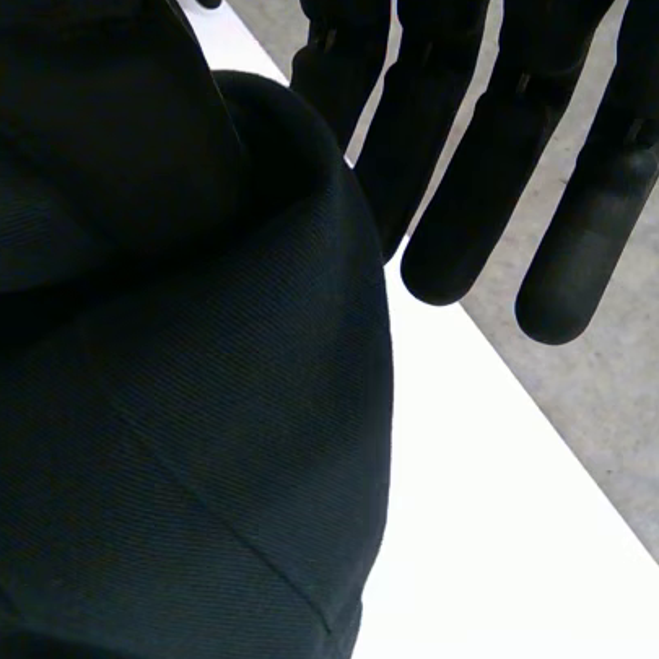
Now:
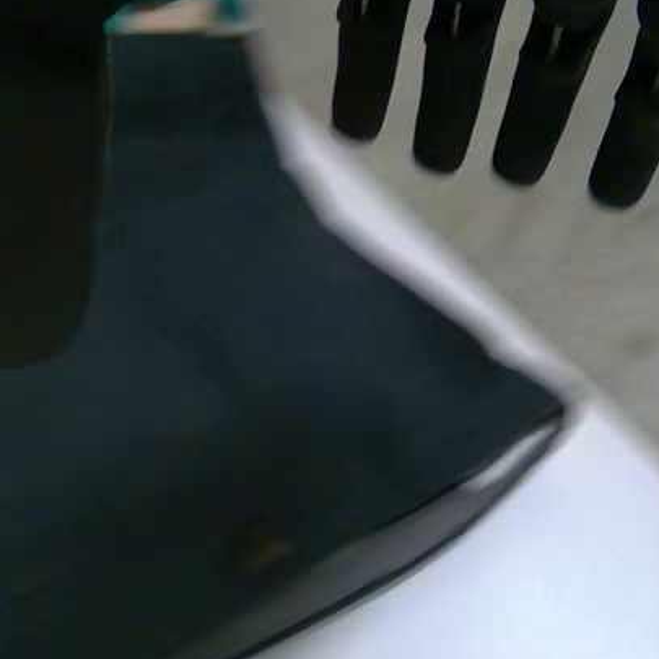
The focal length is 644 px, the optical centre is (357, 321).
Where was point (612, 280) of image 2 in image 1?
[516, 241]
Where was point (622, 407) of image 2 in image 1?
[507, 357]
